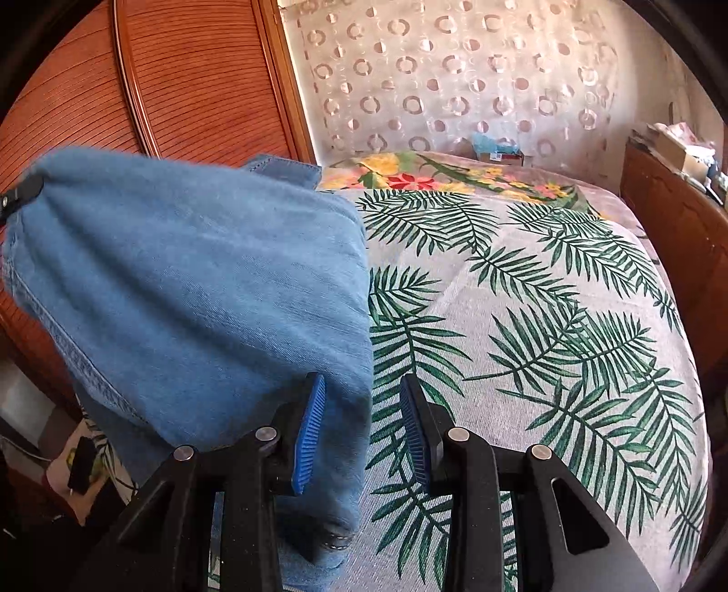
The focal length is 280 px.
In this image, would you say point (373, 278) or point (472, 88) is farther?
point (472, 88)

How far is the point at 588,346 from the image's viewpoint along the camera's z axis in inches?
7.65

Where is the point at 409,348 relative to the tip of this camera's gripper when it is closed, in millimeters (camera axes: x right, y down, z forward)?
(39, -6, 105)

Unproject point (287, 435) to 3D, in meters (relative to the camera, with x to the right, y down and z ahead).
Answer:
(-0.023, 0.037, 0.078)

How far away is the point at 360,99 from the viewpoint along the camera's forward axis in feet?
4.948

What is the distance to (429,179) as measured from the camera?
0.992 metres

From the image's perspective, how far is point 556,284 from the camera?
251 mm

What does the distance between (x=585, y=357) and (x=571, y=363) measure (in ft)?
0.061

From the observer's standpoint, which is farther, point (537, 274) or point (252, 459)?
point (537, 274)

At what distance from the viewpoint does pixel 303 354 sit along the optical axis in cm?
12.1

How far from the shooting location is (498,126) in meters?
1.345

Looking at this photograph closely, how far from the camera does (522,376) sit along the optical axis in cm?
19.4

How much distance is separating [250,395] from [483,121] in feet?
6.363

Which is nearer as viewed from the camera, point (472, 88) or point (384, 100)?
point (472, 88)

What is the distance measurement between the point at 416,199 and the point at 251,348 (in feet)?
1.282

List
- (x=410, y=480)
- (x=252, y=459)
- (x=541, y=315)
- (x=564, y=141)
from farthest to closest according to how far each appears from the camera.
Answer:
(x=564, y=141)
(x=541, y=315)
(x=410, y=480)
(x=252, y=459)

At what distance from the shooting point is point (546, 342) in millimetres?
210

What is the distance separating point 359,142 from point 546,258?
1890mm

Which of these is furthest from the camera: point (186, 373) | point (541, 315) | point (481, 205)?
point (481, 205)

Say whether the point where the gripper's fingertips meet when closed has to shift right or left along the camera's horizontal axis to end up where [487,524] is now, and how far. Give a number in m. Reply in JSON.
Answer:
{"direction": "right", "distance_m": 0.026}

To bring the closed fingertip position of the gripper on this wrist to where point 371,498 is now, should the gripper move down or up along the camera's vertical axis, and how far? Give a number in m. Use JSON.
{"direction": "down", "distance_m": 0.085}

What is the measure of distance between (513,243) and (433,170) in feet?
2.927

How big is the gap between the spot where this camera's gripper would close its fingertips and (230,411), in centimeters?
6.4

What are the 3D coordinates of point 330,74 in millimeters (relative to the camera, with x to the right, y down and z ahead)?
(-218, -1625, 1409)

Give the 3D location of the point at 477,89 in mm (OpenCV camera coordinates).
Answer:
(709, -1359, 1217)

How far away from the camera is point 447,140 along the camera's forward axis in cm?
154.7

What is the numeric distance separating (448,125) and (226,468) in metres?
1.967
